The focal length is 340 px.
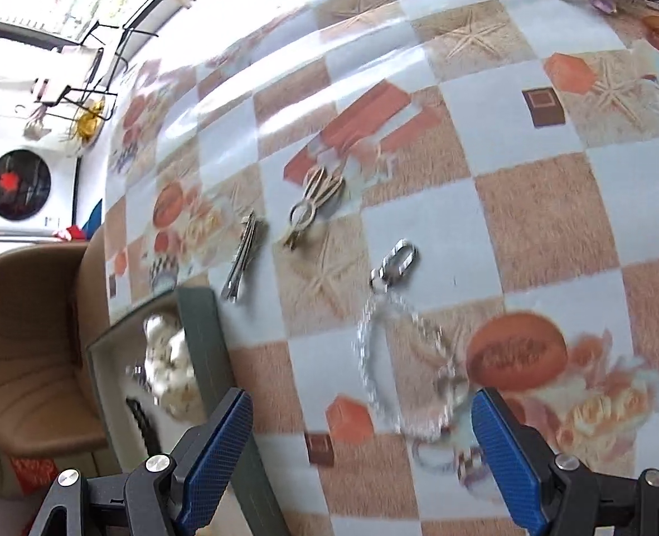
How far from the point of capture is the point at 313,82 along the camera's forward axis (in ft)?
0.726

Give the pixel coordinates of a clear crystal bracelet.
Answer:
(409,358)

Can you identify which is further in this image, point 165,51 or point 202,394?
point 165,51

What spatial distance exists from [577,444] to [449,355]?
0.089 metres

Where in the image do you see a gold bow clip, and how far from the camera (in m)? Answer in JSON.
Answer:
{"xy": [314, 197], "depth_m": 0.212}

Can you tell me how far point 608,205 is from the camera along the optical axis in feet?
0.423

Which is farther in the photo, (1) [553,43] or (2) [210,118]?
(2) [210,118]

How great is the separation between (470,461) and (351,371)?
0.285 feet

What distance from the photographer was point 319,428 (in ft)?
0.659

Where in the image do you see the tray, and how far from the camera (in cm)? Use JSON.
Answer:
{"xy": [208, 346], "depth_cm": 22.9}

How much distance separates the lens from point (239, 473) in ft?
0.663

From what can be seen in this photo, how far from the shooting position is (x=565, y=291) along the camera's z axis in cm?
13.9

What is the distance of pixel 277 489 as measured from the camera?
0.708 feet

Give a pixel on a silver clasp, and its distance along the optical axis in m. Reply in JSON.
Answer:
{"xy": [396, 260], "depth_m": 0.184}

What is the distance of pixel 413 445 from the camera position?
0.559 feet

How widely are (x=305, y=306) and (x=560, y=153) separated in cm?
17.3

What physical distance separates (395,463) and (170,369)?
16.4 centimetres

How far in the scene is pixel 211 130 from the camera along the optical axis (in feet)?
0.887

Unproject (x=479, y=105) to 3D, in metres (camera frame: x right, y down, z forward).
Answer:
(0.081, -0.094, 0.165)

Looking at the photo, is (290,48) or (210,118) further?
(210,118)

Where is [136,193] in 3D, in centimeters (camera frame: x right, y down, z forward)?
(-21.1, -8.6, 32.7)

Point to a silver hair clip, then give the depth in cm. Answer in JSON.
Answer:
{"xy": [241, 257], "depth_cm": 23.1}
